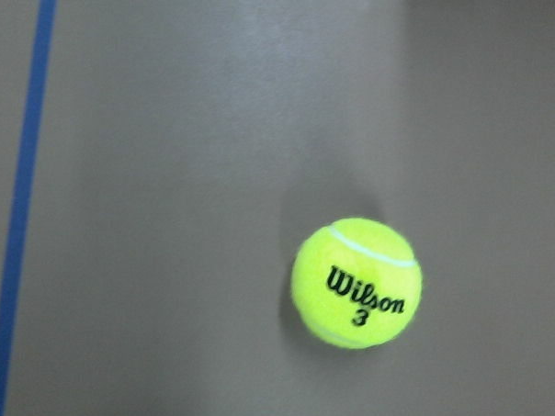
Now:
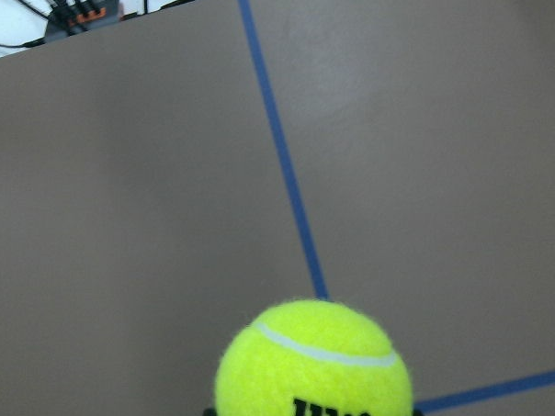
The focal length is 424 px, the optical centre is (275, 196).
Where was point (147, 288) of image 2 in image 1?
out of view
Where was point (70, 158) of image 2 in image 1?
out of view
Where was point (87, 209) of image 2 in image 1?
out of view
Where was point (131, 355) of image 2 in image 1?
out of view
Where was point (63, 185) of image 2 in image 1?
out of view
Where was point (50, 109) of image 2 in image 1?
out of view
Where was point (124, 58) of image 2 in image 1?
out of view
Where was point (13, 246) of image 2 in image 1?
out of view
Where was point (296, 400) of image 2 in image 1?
moved
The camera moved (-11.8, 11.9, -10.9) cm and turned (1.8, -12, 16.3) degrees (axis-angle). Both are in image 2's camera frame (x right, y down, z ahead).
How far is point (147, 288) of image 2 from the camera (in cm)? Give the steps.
Match in image 1: out of view, so can't triangulate
Depth by eye ≈ 37.3 cm
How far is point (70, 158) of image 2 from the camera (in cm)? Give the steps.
Match in image 1: out of view, so can't triangulate
Depth by eye ≈ 40.1 cm
